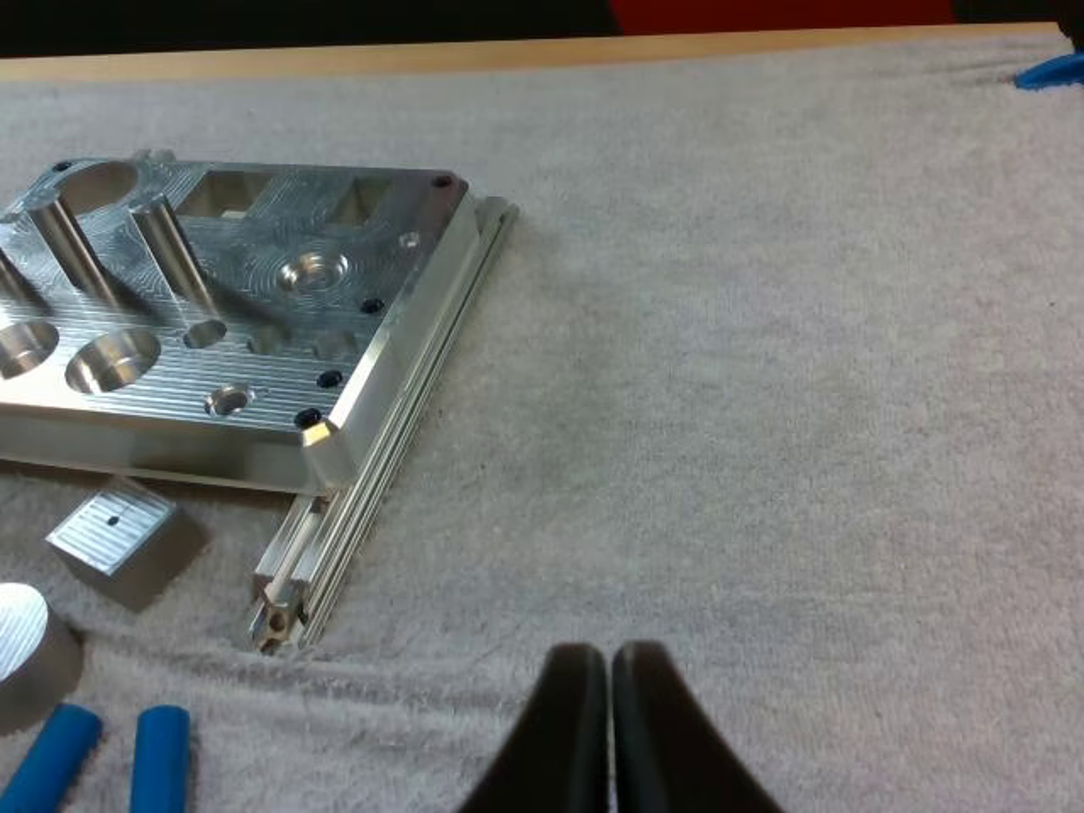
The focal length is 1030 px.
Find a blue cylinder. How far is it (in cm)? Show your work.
Position in the image: (70, 735)
Endpoints: (29, 752), (74, 779)
Size in the image = sqrt((74 - 29)**2 + (779 - 752)**2) = 52 px
Actual size ~ 1.8 cm
Depth = focal length * actual size / size in the image = 1030 * 1.8 / 52 = 35.7 cm
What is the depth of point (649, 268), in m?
0.531
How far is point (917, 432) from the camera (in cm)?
43.0
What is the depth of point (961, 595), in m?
0.374
